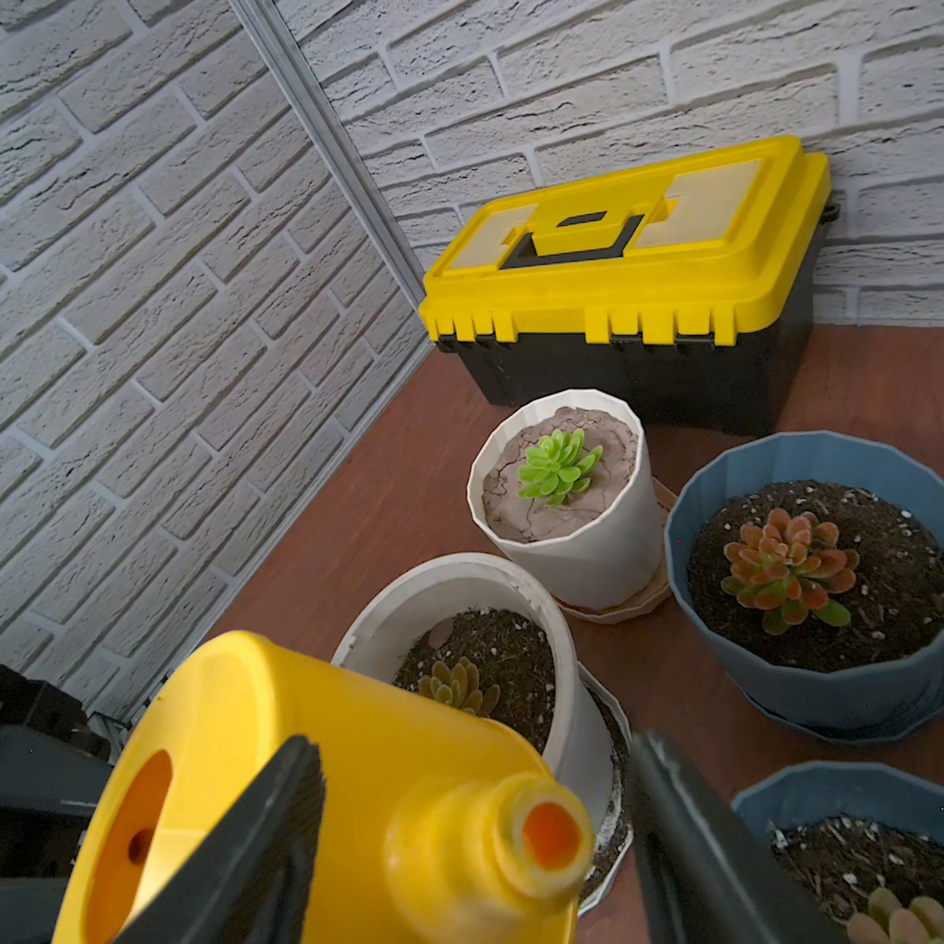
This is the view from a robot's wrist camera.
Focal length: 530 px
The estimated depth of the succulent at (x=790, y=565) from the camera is 28.1 centimetres.
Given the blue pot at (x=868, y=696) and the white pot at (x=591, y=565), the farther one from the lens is the white pot.
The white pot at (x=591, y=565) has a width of 13.3 centimetres.
